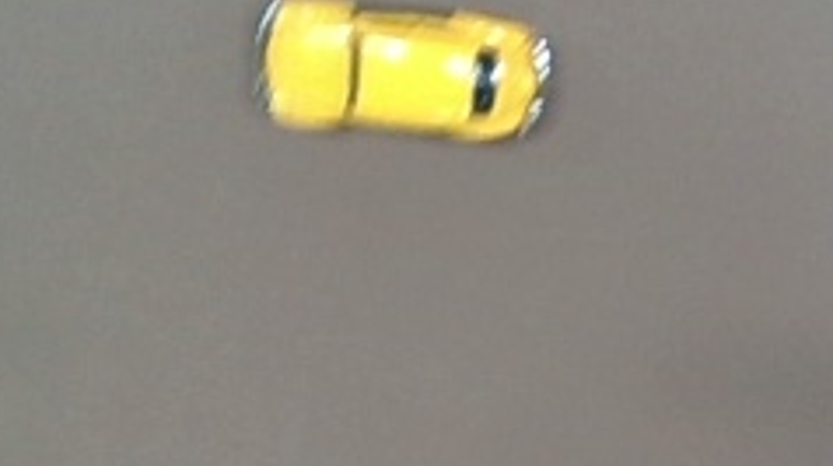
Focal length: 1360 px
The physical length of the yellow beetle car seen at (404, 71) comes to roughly 4.3 in.
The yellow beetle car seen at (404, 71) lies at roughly 19.9 in from the camera.
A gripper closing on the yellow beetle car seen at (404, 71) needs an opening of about 1.8 in.
